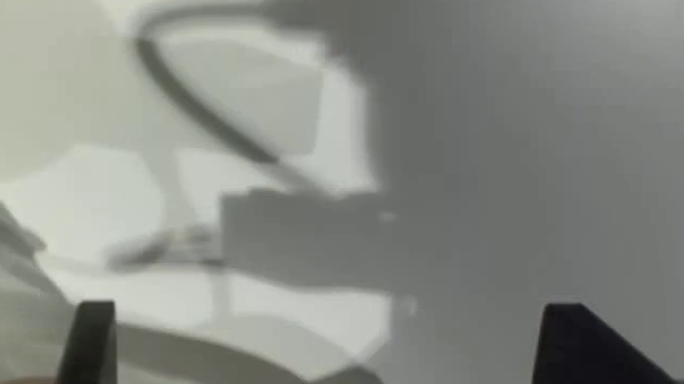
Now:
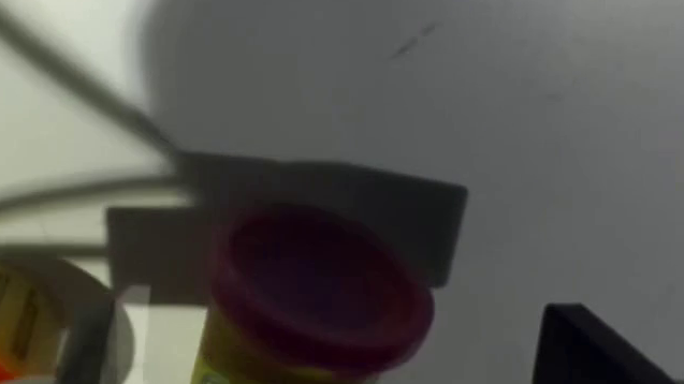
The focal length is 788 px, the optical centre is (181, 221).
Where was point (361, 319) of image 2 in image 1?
out of view
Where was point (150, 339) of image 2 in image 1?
out of view
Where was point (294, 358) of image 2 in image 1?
out of view
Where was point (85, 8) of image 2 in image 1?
out of view
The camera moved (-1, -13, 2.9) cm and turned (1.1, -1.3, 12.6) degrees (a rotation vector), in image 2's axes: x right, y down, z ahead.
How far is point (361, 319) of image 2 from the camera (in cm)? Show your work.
In image 1: out of view, so can't triangulate
Depth: about 16.3 cm
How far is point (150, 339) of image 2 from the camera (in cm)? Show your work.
In image 1: out of view, so can't triangulate
Depth: about 21.4 cm
